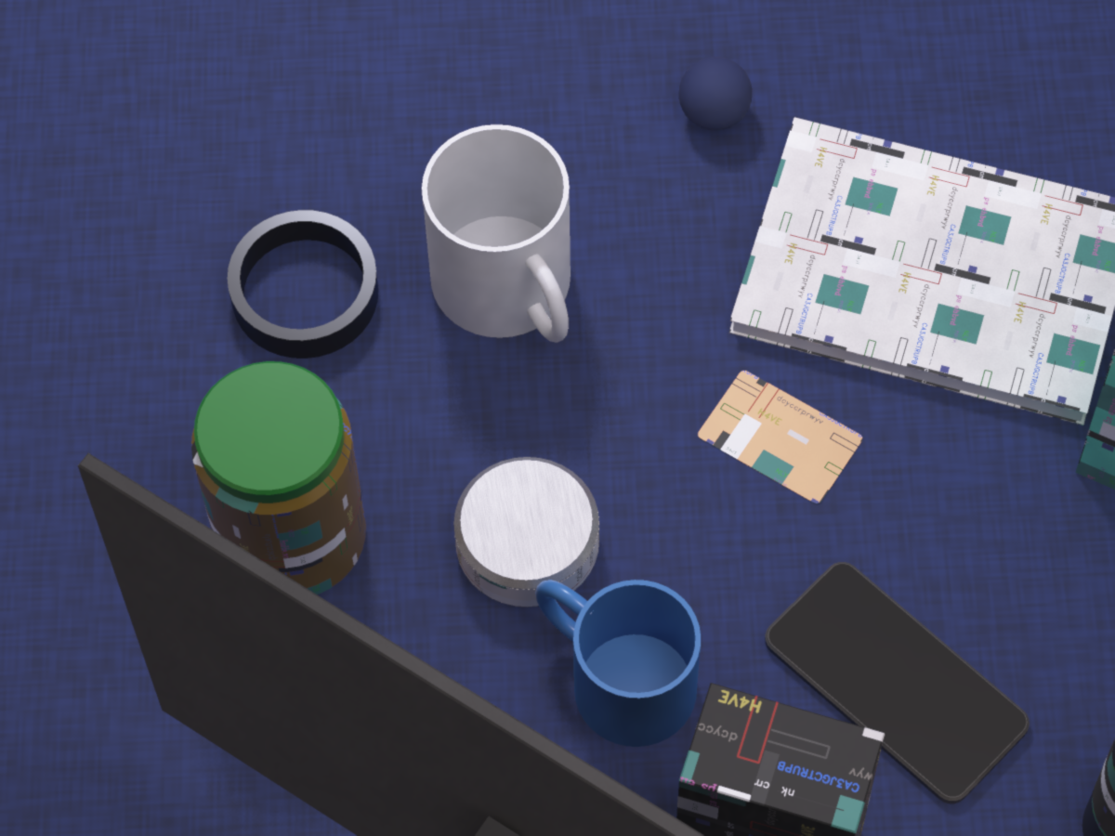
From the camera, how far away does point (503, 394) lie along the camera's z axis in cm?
189.8

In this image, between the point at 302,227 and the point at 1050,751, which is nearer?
the point at 1050,751

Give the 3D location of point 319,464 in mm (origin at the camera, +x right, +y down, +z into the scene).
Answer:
(-131, 26, 1716)

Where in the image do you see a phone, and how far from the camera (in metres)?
(897, 682), 1.803 metres

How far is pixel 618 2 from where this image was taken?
79.72 inches

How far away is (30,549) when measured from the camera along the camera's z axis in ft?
6.089

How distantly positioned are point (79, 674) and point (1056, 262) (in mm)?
643

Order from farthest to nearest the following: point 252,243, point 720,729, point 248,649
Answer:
point 252,243
point 720,729
point 248,649

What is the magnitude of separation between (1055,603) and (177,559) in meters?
0.605

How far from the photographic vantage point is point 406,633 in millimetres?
1829

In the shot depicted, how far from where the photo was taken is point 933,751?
1784 millimetres

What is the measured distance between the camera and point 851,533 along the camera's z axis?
6.084 feet

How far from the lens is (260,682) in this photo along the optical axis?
1.540 meters

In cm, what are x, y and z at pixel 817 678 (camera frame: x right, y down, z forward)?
(15.0, 15.1, 180.5)

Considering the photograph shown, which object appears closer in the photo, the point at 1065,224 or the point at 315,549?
the point at 315,549

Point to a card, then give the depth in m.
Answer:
[780,437], 1.883 m

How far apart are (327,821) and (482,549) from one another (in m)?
0.181

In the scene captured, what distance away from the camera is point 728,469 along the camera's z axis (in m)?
1.874

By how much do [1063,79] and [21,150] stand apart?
666 mm
